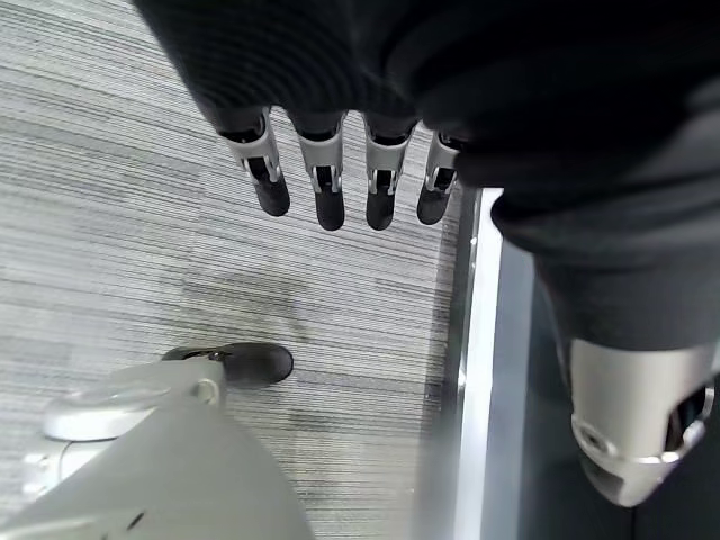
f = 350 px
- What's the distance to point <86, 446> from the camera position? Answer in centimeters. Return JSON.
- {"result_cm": 18.1}
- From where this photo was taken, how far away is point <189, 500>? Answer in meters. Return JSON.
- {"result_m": 0.100}
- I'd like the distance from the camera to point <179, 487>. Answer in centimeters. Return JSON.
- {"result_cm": 10.6}
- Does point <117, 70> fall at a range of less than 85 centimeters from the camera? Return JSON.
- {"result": true}
